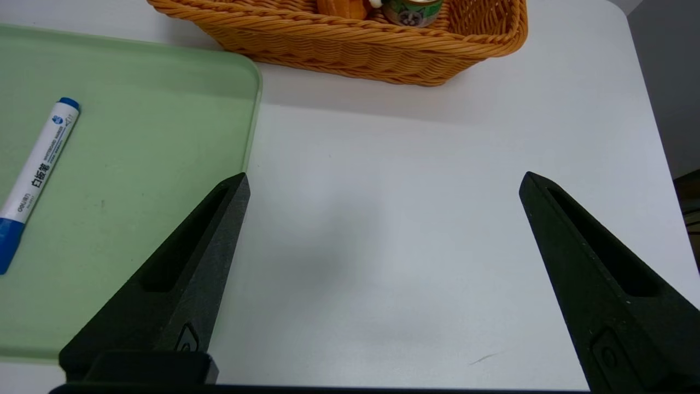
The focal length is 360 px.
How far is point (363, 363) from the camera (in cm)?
25.9
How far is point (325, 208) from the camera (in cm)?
29.9
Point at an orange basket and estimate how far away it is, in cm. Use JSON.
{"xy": [275, 30], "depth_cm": 26.4}
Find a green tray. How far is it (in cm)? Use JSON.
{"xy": [168, 97], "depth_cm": 32.0}
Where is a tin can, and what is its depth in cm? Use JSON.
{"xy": [416, 17], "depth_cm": 34.0}
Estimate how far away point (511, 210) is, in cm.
31.6
